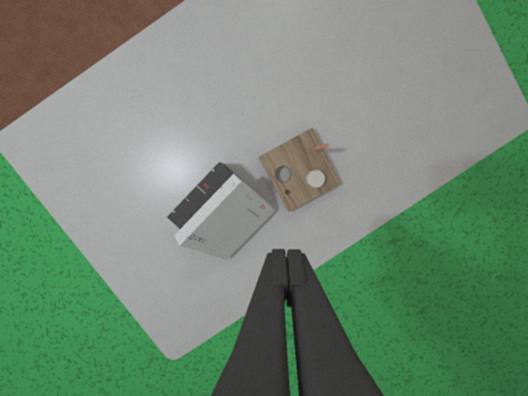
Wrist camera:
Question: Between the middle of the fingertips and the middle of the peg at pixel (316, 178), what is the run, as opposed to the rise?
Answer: Roughly 7.0 cm

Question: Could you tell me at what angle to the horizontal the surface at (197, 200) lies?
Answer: Roughly 0°

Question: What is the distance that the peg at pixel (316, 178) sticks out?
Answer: Roughly 1.1 cm

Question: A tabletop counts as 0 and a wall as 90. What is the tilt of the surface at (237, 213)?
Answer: Roughly 47°

